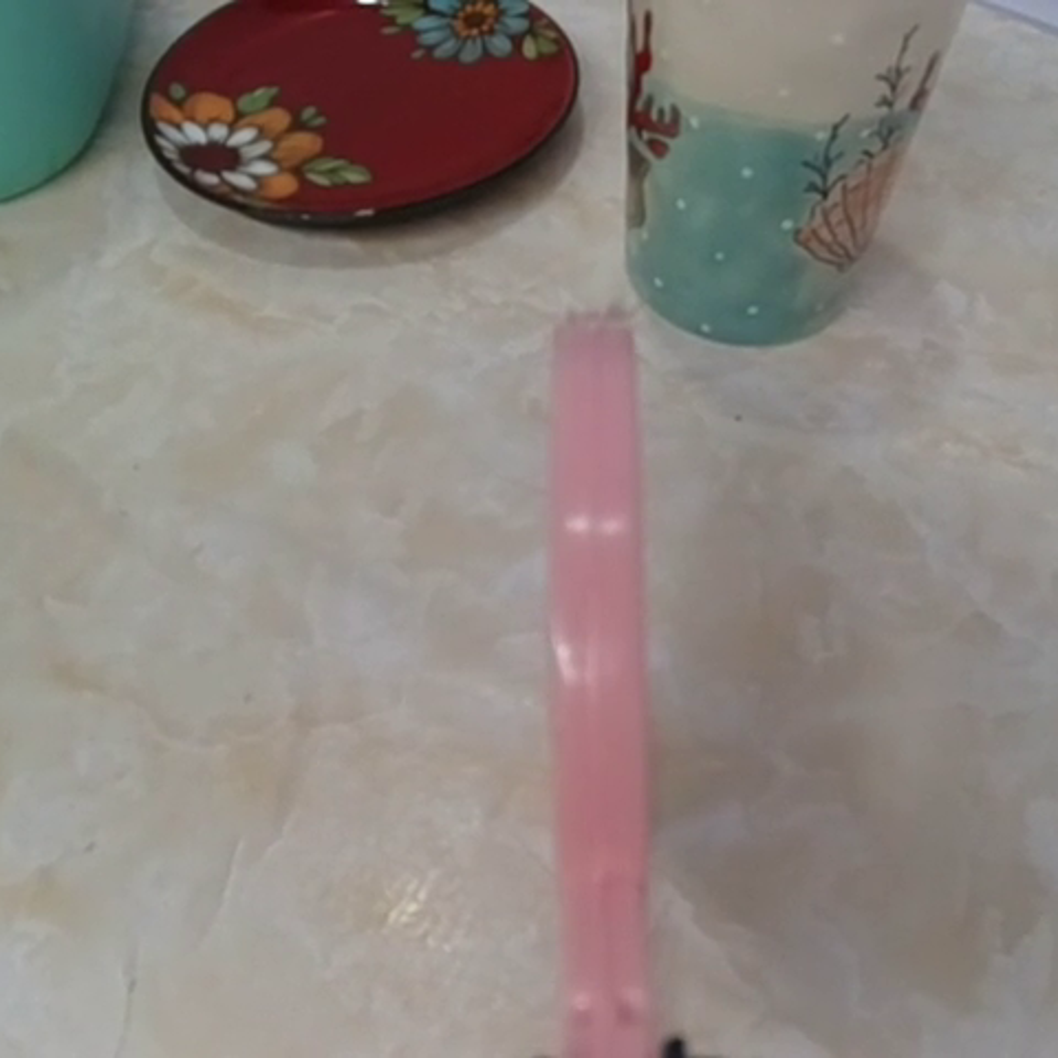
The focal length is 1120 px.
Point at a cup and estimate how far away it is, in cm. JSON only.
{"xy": [772, 111], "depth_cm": 26.6}
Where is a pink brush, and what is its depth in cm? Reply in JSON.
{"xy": [596, 770], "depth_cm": 10.9}
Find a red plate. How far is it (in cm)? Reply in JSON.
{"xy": [294, 111], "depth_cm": 39.4}
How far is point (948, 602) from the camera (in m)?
0.298
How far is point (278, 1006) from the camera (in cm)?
23.3
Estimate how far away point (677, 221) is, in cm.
31.3
